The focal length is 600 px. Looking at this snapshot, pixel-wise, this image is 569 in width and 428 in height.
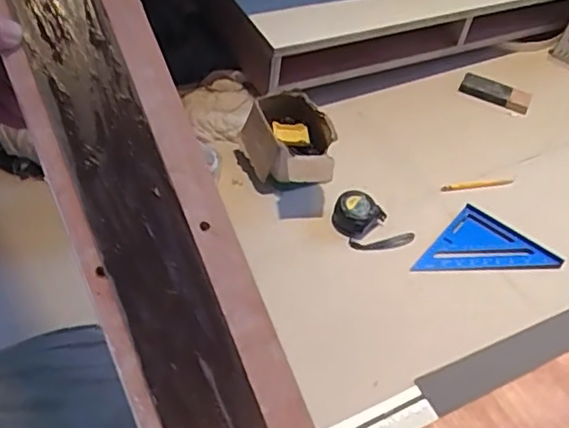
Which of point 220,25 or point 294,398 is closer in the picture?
point 294,398

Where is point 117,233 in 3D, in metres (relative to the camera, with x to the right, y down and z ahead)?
(-0.109, 0.013, 0.390)

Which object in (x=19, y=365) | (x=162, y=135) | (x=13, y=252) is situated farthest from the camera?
(x=13, y=252)

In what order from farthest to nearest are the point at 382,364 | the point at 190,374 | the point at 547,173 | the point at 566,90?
the point at 566,90, the point at 547,173, the point at 382,364, the point at 190,374

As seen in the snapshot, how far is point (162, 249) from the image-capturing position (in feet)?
1.307

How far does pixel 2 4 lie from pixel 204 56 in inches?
39.60

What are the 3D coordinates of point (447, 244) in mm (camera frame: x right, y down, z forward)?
(269, 50, 987)

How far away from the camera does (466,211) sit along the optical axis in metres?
1.018

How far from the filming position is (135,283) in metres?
0.386

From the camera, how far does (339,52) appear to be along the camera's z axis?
1.147 metres

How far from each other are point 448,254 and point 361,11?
486 millimetres

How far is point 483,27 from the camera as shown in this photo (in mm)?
1259

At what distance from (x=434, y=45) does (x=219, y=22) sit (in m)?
0.449

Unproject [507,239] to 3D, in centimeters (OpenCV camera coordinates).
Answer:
(36.7, 4.2, 98.3)

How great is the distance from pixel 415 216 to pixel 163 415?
29.72 inches

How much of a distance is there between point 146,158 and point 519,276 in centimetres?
72.9

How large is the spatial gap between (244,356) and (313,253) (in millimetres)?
603

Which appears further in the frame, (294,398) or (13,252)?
(13,252)

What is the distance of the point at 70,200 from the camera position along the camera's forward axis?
1.276 ft

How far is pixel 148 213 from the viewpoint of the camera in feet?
1.316

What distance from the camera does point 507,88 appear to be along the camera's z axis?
3.997 ft

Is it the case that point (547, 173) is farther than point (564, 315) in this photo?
Yes

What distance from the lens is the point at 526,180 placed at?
1083 mm
